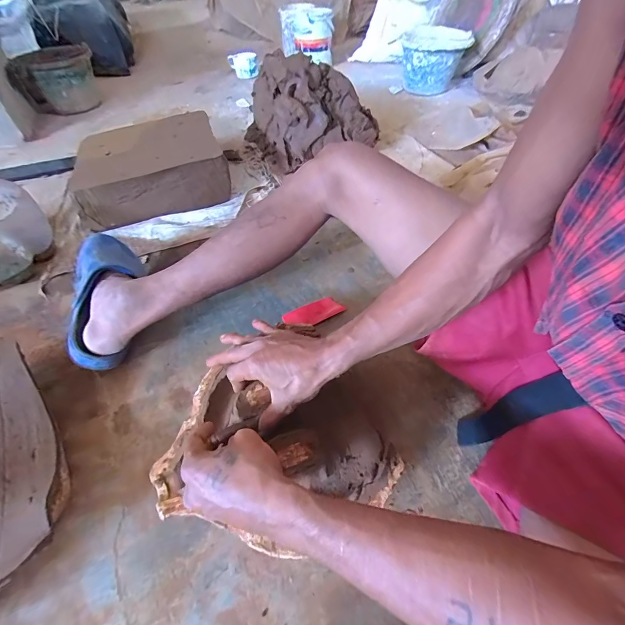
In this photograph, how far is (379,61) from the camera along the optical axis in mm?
1455

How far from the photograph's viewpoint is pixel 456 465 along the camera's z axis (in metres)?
0.44

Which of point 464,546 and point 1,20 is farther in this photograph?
point 1,20

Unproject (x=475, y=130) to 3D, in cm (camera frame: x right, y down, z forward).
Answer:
(44.6, -50.0, 89.2)

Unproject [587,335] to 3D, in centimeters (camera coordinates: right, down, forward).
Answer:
(19.6, 1.6, 23.2)

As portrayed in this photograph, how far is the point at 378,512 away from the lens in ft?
0.83

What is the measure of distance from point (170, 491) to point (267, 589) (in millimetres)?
154

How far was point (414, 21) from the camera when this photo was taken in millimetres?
1359

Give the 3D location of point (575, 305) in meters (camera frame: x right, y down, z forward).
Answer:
(0.196, -0.005, 0.243)

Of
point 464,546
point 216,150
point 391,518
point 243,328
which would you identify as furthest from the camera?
point 216,150

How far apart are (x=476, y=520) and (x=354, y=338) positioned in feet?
0.90

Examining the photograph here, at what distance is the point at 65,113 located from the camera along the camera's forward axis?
117.4 centimetres

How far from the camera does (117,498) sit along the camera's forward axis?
16.37 inches

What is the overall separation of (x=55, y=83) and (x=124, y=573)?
1421 mm

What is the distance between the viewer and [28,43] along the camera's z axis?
47.51 inches

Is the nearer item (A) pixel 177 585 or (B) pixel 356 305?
(A) pixel 177 585

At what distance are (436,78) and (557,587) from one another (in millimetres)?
1419

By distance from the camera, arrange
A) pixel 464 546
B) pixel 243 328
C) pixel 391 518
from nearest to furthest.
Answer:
pixel 464 546, pixel 391 518, pixel 243 328

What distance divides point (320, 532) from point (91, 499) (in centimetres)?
33.9

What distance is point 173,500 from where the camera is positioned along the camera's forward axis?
372 mm

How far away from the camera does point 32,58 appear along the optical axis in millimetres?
1075

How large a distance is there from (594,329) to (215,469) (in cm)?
32.2

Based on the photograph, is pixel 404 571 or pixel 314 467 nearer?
pixel 404 571
